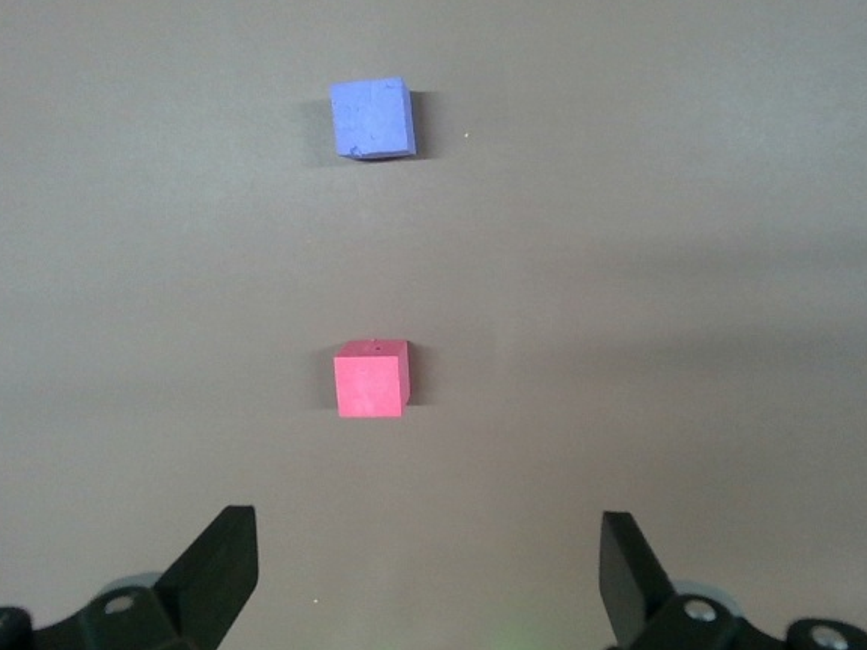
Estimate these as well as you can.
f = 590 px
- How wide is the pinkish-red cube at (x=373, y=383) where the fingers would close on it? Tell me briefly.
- roughly 6.7 centimeters
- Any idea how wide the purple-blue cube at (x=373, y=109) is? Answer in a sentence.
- It measures about 6.4 centimeters.
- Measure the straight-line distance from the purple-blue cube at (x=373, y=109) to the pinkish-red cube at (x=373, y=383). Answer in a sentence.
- It's about 24.1 centimeters.
